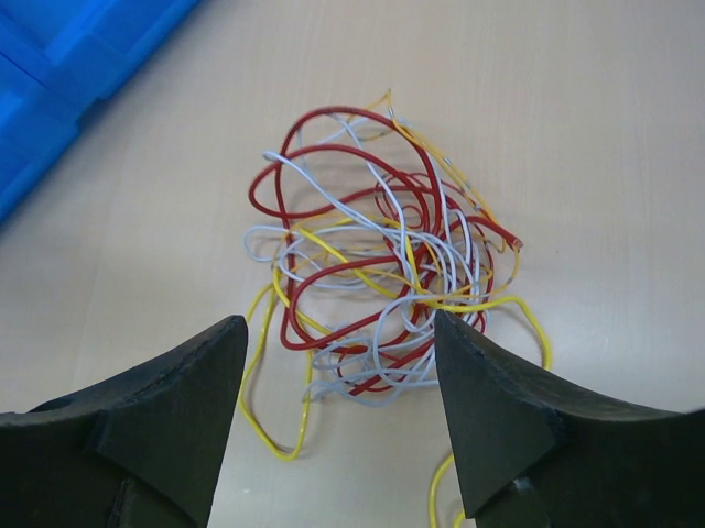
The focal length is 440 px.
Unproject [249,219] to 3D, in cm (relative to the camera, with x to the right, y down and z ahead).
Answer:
(-6.3, -2.8, 25.9)

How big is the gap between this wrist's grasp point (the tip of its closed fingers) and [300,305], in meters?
0.096

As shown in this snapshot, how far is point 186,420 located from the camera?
9.5cm

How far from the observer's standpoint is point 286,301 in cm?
20.5

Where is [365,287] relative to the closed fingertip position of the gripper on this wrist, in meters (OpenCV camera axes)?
(0.011, -0.008, 0.086)

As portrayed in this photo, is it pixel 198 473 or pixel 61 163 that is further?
pixel 61 163

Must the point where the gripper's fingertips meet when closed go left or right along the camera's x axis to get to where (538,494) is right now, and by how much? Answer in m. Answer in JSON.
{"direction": "right", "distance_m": 0.034}

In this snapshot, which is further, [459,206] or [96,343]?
[96,343]

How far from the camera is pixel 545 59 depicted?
0.244m

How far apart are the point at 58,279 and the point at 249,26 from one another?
0.681ft

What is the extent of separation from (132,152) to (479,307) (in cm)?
24.1

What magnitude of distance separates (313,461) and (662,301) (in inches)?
7.44

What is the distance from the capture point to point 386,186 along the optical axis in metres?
0.207

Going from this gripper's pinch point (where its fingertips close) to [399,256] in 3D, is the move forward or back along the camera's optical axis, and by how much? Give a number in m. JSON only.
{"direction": "forward", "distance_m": 0.066}

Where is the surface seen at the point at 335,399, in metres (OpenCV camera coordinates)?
(-0.010, 0.069, 0.227)

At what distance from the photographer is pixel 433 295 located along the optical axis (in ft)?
0.662

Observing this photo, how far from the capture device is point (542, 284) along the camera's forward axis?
0.219m

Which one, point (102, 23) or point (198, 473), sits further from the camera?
point (102, 23)

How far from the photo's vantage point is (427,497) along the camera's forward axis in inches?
8.22

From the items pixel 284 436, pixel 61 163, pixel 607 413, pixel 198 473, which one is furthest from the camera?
pixel 61 163

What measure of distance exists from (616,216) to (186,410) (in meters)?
0.218

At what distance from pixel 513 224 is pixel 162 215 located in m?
0.209

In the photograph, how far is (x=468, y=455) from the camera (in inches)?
4.17

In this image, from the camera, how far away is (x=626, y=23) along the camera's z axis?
0.240 metres

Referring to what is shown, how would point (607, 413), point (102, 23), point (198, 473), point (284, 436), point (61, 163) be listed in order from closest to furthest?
point (607, 413) < point (198, 473) < point (284, 436) < point (102, 23) < point (61, 163)

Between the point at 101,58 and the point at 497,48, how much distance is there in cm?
23.7

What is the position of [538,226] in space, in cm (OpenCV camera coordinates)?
(9.5, -2.1, 22.6)
